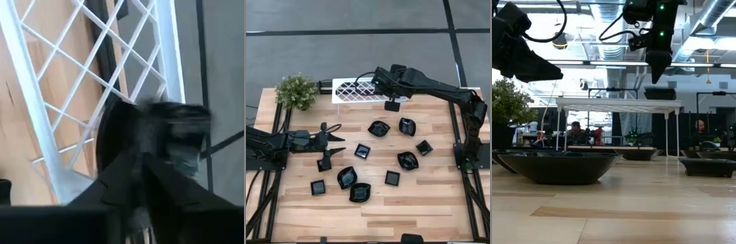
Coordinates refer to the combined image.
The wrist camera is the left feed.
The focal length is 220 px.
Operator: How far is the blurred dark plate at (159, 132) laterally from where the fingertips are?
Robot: right: 0.4 inches
